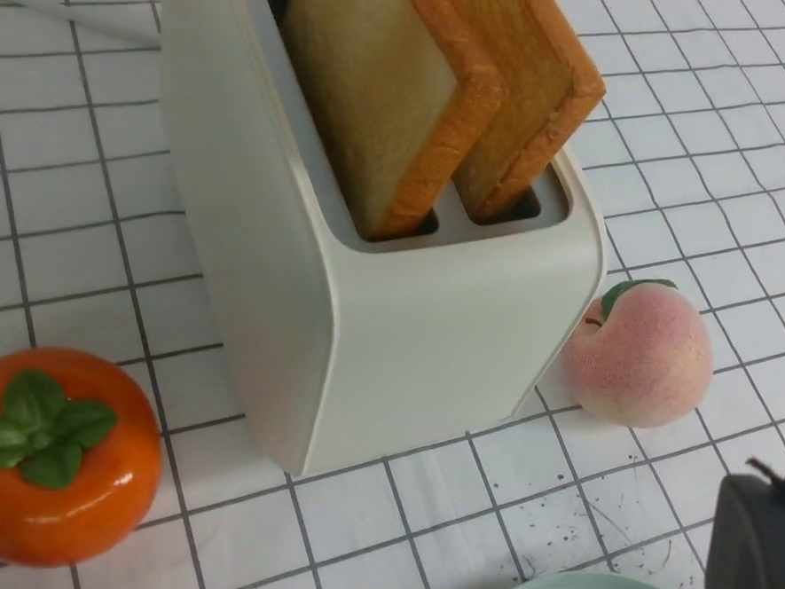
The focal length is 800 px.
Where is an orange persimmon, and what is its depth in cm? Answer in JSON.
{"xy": [46, 455], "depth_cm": 31.2}
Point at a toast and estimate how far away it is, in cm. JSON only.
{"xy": [393, 63], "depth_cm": 27.1}
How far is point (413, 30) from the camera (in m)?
0.260
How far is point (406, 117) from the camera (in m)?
0.266
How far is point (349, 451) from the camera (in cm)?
36.5
